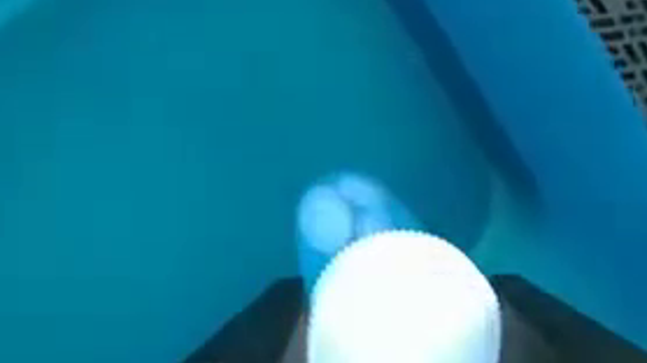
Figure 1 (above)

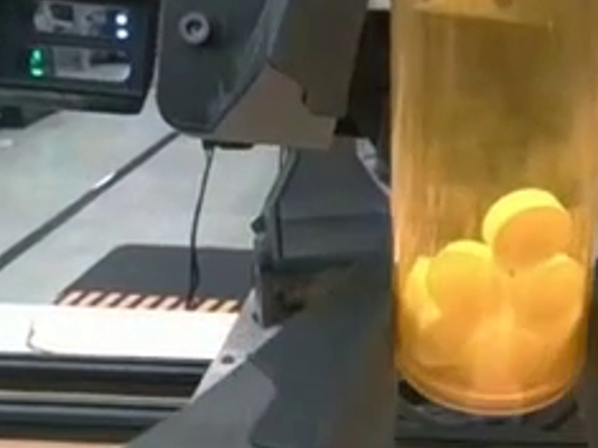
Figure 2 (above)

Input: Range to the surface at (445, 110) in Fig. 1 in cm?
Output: The camera is separated from the surface at (445, 110) in Fig. 1 by 17.8cm.
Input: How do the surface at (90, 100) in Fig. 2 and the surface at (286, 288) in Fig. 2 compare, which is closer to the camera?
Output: When the surface at (90, 100) in Fig. 2 and the surface at (286, 288) in Fig. 2 are compared by distance to the camera, the closer is the surface at (90, 100) in Fig. 2.
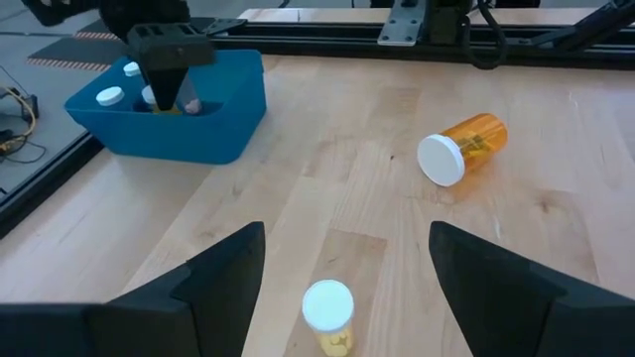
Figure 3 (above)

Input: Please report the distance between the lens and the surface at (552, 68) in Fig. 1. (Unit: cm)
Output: The distance between the camera and the surface at (552, 68) in Fig. 1 comes out to 12.3cm.
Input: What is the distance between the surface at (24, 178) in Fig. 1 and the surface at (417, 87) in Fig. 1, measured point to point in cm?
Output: The distance from the surface at (24, 178) in Fig. 1 to the surface at (417, 87) in Fig. 1 is 9.2cm.
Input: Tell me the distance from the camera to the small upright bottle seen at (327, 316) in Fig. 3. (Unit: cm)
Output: The camera depth at the small upright bottle seen at (327, 316) in Fig. 3 is 15.7cm.
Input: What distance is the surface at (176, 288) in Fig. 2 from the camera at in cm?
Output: The surface at (176, 288) in Fig. 2 appears at a camera distance of 270.9cm.
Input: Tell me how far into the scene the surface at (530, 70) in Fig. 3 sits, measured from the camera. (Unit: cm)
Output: The image puts the surface at (530, 70) in Fig. 3 at a depth of 37.8cm.
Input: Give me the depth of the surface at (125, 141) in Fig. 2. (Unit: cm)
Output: The surface at (125, 141) in Fig. 2 appears at a camera distance of 439.1cm.
